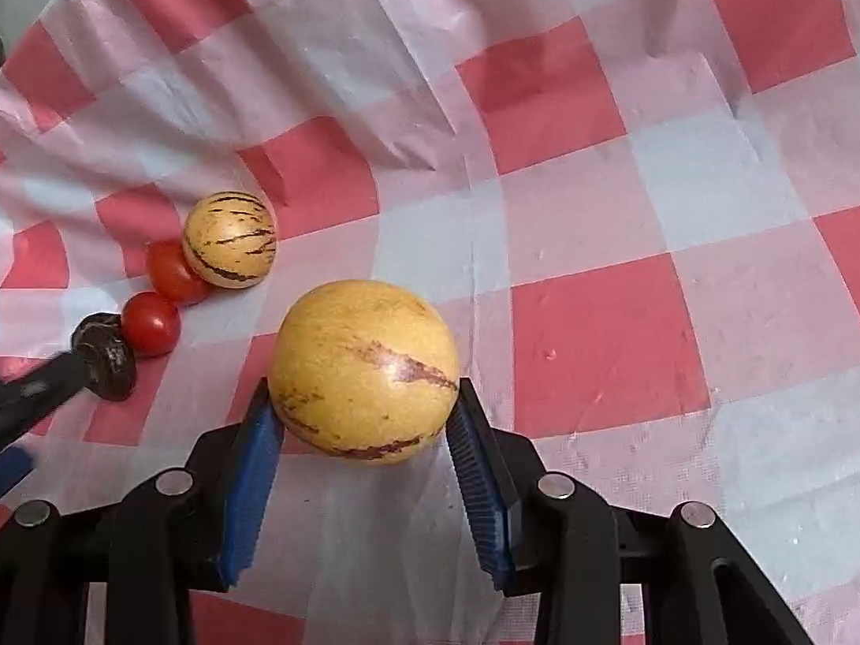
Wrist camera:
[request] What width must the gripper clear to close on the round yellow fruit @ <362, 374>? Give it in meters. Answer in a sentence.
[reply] Width-wise, the round yellow fruit @ <362, 374> comes in at 0.041 meters.
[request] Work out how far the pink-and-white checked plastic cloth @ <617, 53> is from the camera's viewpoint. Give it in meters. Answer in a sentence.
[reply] Relative to the camera, the pink-and-white checked plastic cloth @ <617, 53> sits at a depth of 0.151 meters.
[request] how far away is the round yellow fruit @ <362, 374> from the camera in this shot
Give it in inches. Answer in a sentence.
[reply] In camera coordinates, the round yellow fruit @ <362, 374> has a depth of 3.7 inches.
